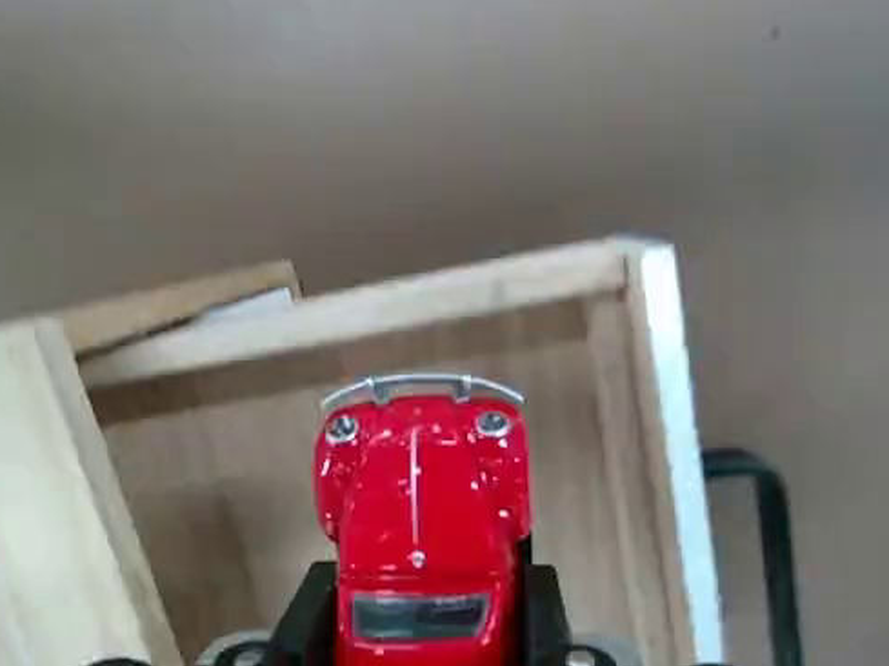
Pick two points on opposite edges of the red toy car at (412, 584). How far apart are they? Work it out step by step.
Actual span ~ 3.3 cm
Edges: (338, 586), (516, 583)
Apparent span = sqrt((516 - 338)**2 + (586 - 583)**2) = 178 px
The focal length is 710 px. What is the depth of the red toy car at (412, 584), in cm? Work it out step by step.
Distance = focal length * actual span / apparent span = 710 * 3.3 / 178 = 13.2 cm
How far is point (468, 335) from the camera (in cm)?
25.0
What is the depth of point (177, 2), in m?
0.350
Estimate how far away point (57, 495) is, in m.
0.179
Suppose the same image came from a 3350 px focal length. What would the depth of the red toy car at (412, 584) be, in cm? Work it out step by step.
Distance = focal length * actual span / apparent span = 3350 * 3.3 / 178 = 62.1 cm
